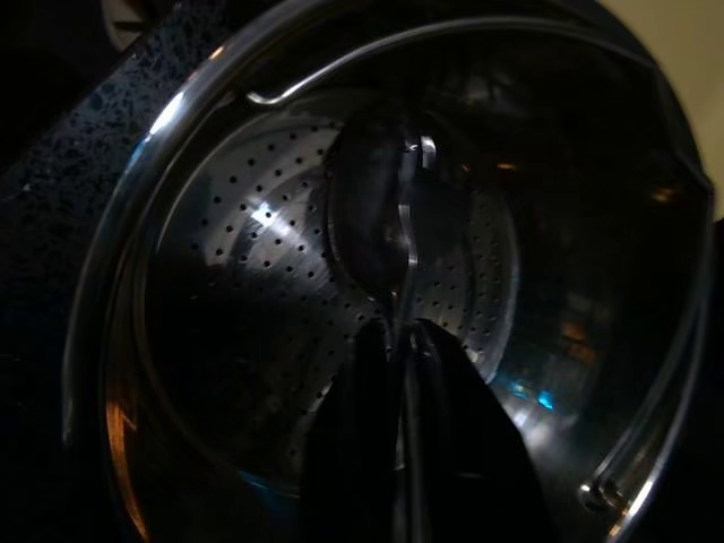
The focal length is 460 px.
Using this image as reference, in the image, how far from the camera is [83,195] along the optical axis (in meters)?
0.121

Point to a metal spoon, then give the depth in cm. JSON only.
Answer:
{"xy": [379, 216], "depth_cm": 12.0}

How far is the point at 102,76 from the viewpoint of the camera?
0.392 ft

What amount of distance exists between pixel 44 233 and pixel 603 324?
0.701 feet

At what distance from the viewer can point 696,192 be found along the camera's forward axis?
15.3 cm

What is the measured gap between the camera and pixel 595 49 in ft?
0.393

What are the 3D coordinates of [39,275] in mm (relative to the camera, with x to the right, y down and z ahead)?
(-85, 4, 118)

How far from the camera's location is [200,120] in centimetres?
8.9

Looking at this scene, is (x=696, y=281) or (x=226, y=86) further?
(x=696, y=281)

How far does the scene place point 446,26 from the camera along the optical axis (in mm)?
103

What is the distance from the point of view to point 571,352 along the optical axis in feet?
0.698

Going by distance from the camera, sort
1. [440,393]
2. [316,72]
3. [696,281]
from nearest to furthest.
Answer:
[440,393] < [316,72] < [696,281]

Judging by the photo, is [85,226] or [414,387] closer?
[414,387]

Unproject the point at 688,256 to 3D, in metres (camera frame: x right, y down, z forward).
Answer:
(0.122, -0.002, 0.169)

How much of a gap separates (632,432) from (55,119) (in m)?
0.237

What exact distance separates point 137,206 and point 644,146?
15.8 cm

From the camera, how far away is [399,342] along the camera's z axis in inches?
3.72

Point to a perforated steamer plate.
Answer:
(250, 294)
